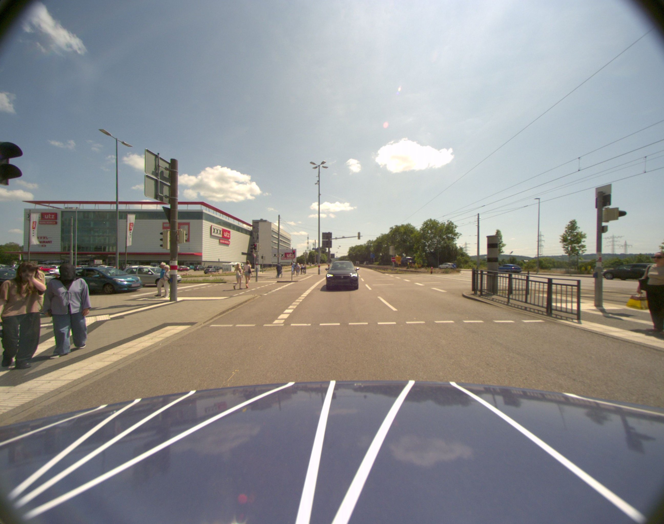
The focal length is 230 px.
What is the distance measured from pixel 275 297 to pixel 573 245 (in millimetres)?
46435

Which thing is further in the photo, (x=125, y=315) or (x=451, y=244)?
(x=451, y=244)

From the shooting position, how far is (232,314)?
7831 mm

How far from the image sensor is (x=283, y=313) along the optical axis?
774 cm

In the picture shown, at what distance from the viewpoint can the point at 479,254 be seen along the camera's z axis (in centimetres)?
5088

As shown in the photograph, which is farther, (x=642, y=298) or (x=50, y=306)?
(x=642, y=298)

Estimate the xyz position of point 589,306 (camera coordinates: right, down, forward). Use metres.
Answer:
(8.15, 1.33, 7.43)

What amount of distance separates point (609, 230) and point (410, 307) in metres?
6.15

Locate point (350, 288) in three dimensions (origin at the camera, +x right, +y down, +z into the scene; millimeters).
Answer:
(1031, 1418, 13668)

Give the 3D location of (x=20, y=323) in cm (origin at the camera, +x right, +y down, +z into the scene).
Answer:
(-491, 92, 366)

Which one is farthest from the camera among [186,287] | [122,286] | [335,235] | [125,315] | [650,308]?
[335,235]

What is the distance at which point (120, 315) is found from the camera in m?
8.13

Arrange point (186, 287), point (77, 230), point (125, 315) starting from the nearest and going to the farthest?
point (125, 315), point (186, 287), point (77, 230)

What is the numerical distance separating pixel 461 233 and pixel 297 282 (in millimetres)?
61422

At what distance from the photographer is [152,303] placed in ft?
34.3

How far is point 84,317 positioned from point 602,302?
14736 mm

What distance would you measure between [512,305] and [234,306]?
31.9 feet

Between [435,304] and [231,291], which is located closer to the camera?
[435,304]

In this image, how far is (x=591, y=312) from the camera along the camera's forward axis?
657cm

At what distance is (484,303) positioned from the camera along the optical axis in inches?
316

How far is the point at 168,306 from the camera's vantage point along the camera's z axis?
31.9 feet

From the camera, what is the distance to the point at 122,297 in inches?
483

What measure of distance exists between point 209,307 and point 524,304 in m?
10.4
